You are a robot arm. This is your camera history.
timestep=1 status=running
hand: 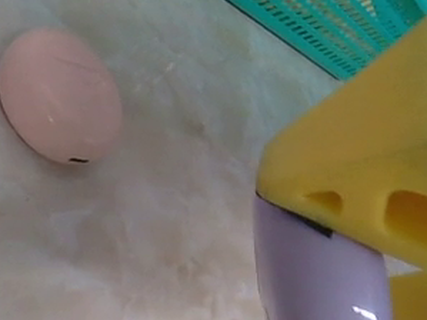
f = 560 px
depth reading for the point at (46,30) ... 19.8 centimeters
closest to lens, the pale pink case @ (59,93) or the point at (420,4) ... The pale pink case @ (59,93)
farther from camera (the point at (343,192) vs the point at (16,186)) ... The point at (16,186)
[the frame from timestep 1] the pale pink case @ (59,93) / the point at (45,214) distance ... 4.1 centimeters
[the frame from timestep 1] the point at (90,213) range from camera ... 20.3 centimeters
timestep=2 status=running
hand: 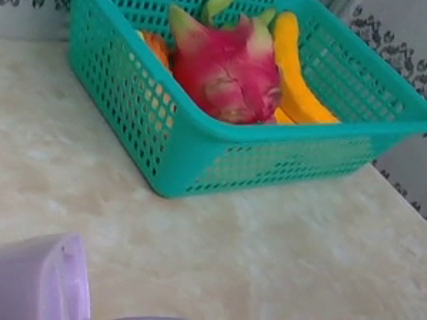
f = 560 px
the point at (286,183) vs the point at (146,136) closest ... The point at (146,136)
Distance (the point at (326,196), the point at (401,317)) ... 14.9 centimeters
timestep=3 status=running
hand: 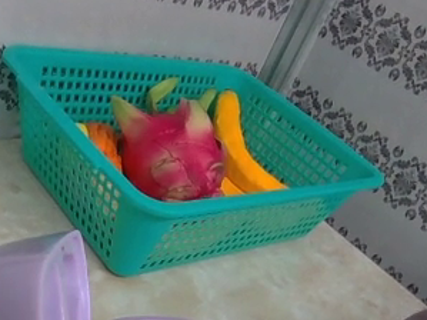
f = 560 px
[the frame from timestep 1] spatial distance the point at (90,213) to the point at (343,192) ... 13.3 centimeters
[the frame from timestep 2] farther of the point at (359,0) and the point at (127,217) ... The point at (359,0)
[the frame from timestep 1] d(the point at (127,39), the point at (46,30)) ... 8.4 centimeters
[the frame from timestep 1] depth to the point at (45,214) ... 18.4 centimeters
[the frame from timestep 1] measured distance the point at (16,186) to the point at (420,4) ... 33.7 centimeters
